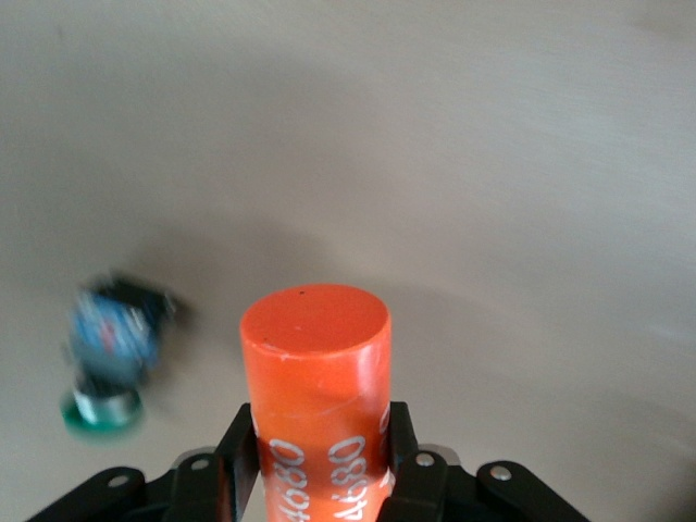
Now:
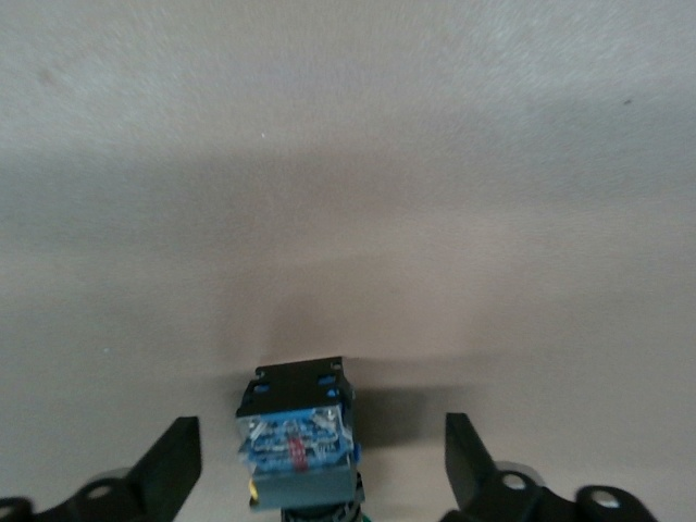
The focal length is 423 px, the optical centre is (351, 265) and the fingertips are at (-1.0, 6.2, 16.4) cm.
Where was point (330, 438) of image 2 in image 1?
[129, 333]
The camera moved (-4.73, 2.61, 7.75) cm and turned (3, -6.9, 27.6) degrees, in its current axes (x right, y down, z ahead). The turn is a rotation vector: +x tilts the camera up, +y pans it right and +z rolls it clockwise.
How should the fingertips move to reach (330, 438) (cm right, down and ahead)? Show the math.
Match in image 1: (129, 333)
Lens distortion: small
Without the rotation = (129, 333) rotated by (-3, 6.9, -27.6) degrees = (245, 432)
Shift in x = 245 - 330 = -85 px
Pixels from centre = 245 - 351 = -106 px
Depth = (focal length * move right - pixels from centre * move ahead) / shift = (423 * (-4.73) - (-106) * 7.75) / (-85) = (-2000.79 - (-821.5)) / (-85) = -1179.29 / (-85) = 13.9 cm
Right of the camera = (x - centre x) * depth / focal length = (330 - 351) * 13.9 / 423 = -0.7 cm
Down from the camera = (y - centre y) * depth / focal length = (438 - 265) * 13.9 / 423 = 5.7 cm
Offset = (right, down, depth) - fingertips = (-0.7, 5.7, 13.9) - (-1.0, 6.2, 16.4) = (0.3, -0.5, -2.5) cm
Between the fingers? yes
